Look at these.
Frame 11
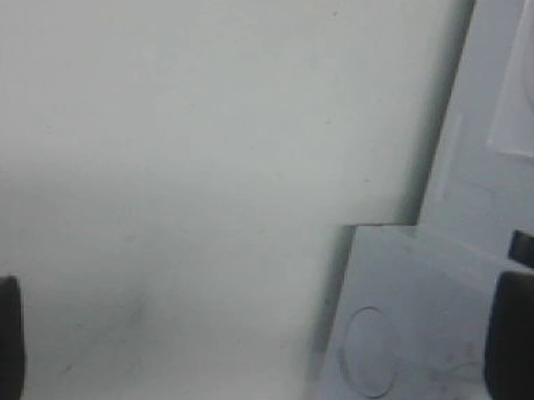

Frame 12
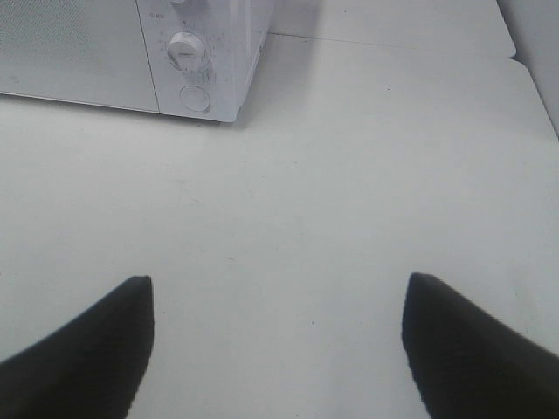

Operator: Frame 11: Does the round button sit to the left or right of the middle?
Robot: Right.
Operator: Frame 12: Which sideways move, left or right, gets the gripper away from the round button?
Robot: Right.
